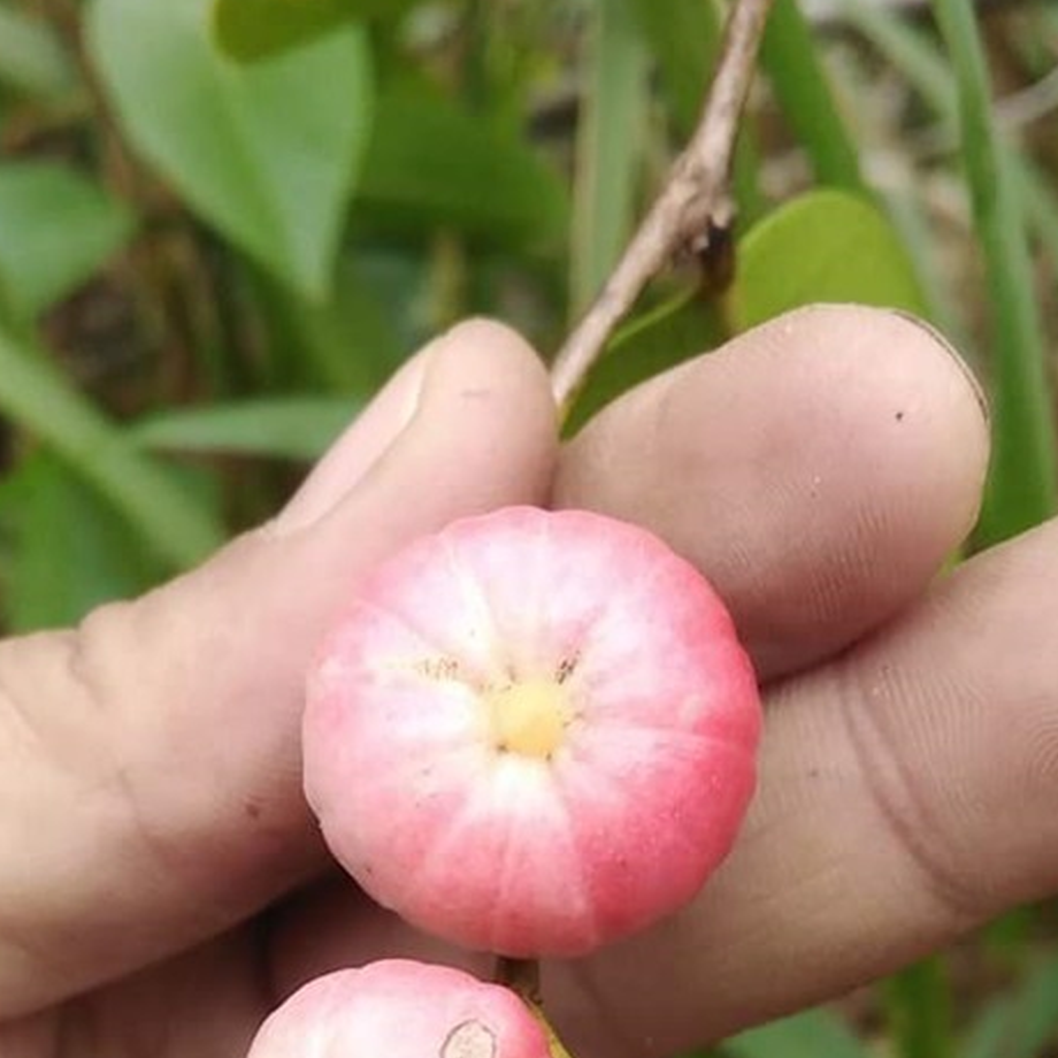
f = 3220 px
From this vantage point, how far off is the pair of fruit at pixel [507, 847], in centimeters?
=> Its depth is about 16.4 centimeters.
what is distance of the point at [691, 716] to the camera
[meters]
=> I'd estimate 0.166 meters.
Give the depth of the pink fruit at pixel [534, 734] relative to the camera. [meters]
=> Close to 0.165 meters.
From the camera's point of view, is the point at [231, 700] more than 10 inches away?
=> no
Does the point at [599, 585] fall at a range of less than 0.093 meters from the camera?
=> no
